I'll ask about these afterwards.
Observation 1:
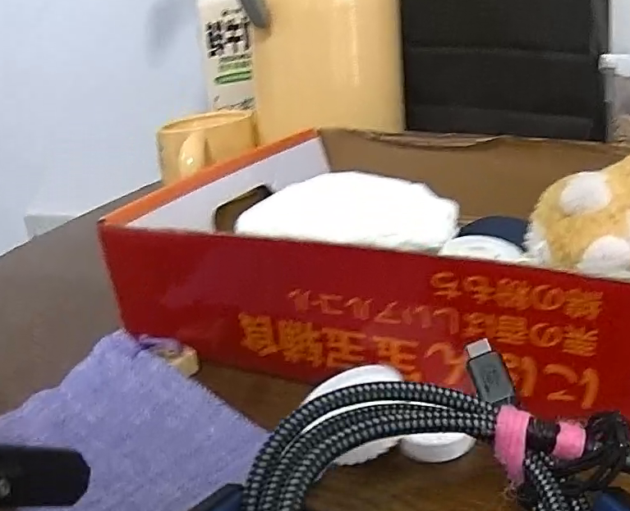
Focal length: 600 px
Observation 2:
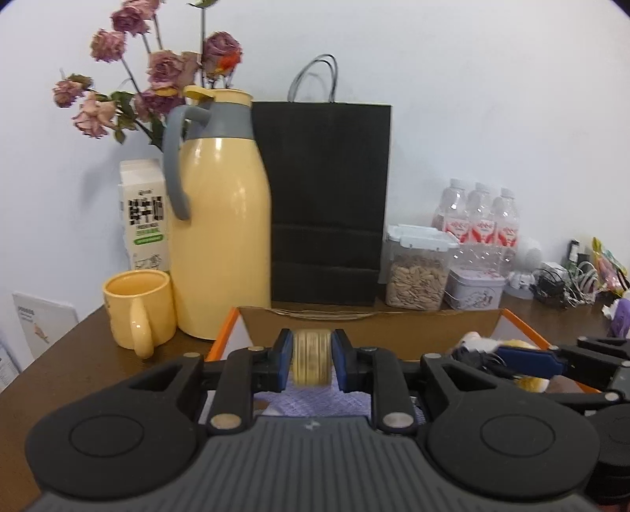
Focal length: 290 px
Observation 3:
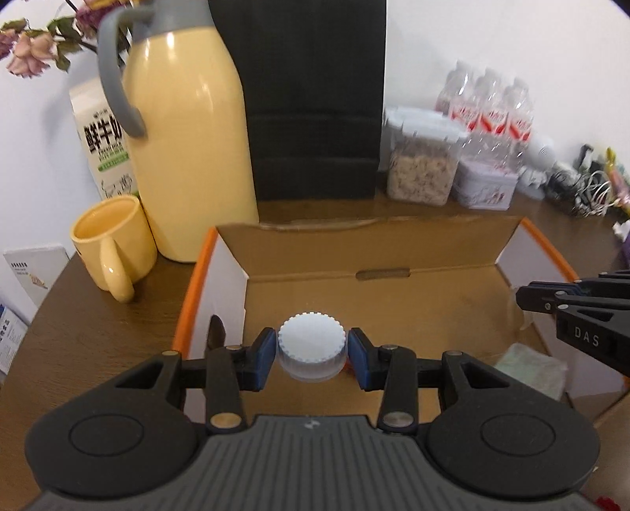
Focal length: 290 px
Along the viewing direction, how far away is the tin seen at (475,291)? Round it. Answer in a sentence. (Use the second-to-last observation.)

It's roughly 45 centimetres from the lens.

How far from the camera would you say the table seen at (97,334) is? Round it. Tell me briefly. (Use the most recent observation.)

About 24 centimetres from the camera.

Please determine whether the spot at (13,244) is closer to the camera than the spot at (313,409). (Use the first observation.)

no

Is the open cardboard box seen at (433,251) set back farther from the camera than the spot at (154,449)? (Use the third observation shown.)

yes

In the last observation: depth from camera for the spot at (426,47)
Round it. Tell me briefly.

Approximately 36 centimetres.

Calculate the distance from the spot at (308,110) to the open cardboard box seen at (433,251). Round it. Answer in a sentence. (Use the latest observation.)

I'd say 24 centimetres.

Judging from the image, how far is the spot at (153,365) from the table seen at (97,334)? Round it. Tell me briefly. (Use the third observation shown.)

About 23 centimetres apart.

